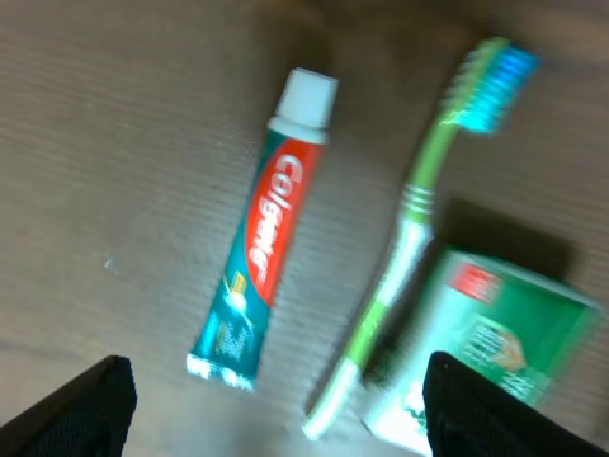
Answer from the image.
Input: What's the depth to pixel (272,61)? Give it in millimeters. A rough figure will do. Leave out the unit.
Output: 157
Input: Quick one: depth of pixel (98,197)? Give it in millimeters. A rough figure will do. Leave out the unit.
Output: 177
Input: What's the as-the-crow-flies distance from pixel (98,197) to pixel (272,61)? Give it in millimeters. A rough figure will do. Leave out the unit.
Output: 96
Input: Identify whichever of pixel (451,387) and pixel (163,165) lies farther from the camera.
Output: pixel (163,165)
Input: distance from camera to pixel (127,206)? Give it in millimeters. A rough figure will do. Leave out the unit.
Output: 178
